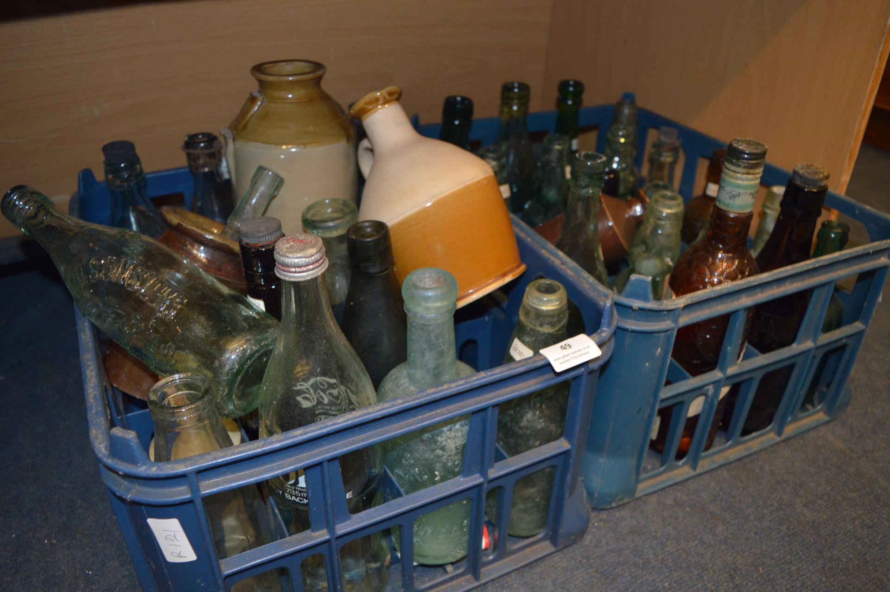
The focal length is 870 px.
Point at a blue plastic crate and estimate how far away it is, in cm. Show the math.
Location: (347, 435)
Opposite edges: (102, 475), (588, 422)
Size in pixels = √((588 − 102)² + (475 − 422)²) = 489 px
Real size ≈ 33.1 cm
Depth = focal length × real size / size in pixels = 870 × 33.1 / 489 = 58.9 cm
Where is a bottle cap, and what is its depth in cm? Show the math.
Location: (300, 257)
Opposite edges: (275, 263), (324, 252)
Size in pixels = √((324 − 275)² + (263 − 252)²) = 50 px
Real size ≈ 3.2 cm
Depth = focal length × real size / size in pixels = 870 × 3.2 / 50 = 55.7 cm
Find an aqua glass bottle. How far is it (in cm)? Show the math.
Location: (439, 438)
Opposite edges: (425, 270), (436, 563)
Size in pixels = √((436 − 425)² + (563 − 270)²) = 293 px
Real size ≈ 22.3 cm
Depth = focal length × real size / size in pixels = 870 × 22.3 / 293 = 66.2 cm
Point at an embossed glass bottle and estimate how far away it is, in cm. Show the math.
Location: (714, 272)
Opposite edges: (679, 454), (746, 139)
Size in pixels = √((746 − 679)² + (454 − 139)²) = 322 px
Real size ≈ 27.5 cm
Depth = focal length × real size / size in pixels = 870 × 27.5 / 322 = 74.3 cm
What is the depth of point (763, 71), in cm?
87.5
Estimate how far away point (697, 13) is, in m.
0.925
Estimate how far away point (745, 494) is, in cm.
80.2
